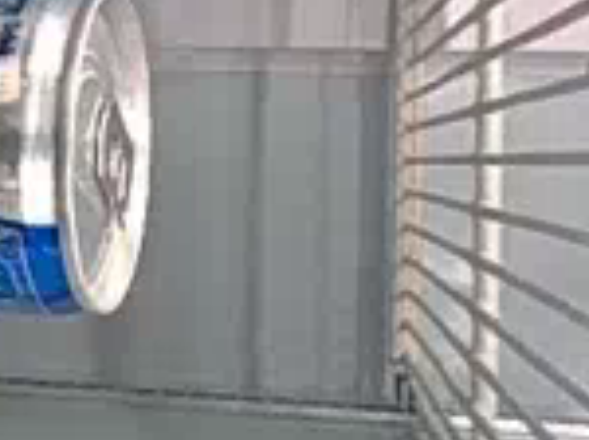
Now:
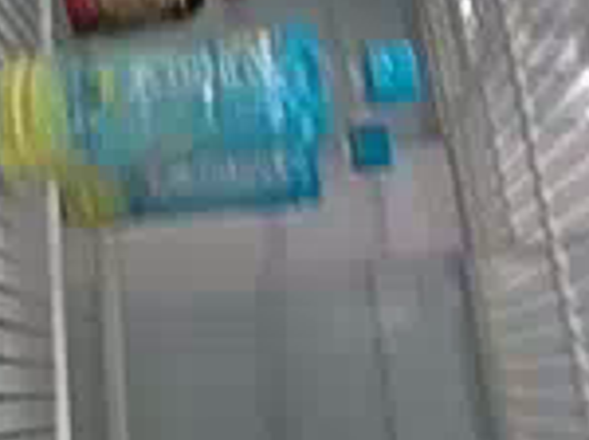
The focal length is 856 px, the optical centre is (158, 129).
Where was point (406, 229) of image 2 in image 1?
[316, 17]
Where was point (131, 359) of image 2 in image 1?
out of view
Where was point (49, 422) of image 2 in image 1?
out of view
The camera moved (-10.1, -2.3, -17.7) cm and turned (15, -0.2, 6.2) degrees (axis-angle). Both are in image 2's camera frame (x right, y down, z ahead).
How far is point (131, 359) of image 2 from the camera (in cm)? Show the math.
Match in image 1: out of view, so can't triangulate
Estimated depth ~ 65.2 cm
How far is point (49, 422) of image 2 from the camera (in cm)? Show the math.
Match in image 1: out of view, so can't triangulate
Estimated depth ~ 46.1 cm
